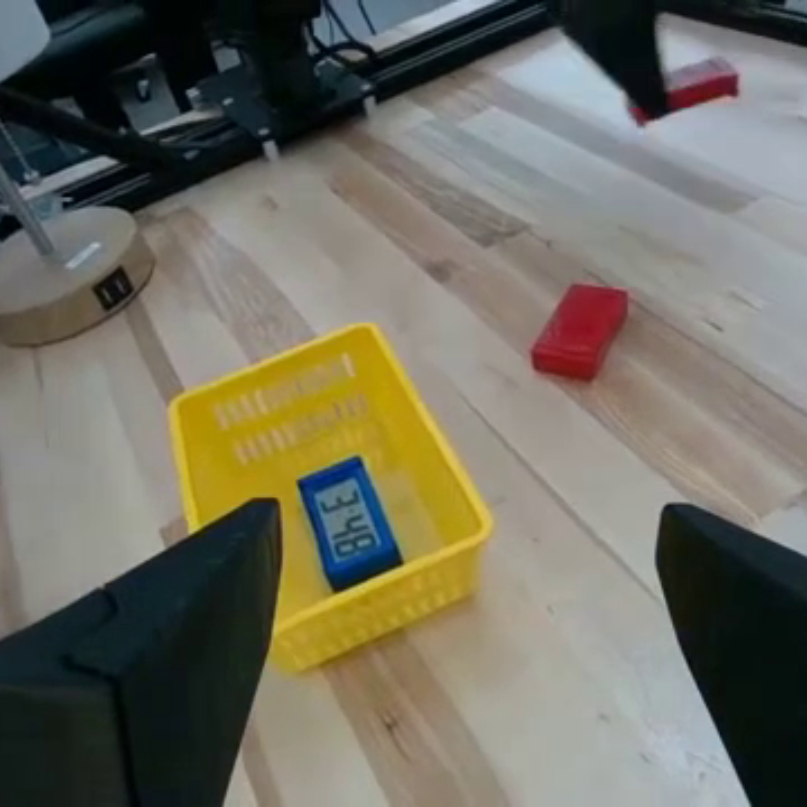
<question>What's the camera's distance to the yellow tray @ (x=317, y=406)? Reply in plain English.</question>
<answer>Roughly 38.9 centimeters from the viewpoint.</answer>
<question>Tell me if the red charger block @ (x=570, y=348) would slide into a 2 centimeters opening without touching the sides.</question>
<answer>No.</answer>
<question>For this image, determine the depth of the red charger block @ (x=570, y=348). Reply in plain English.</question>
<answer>Close to 39.5 centimeters.</answer>
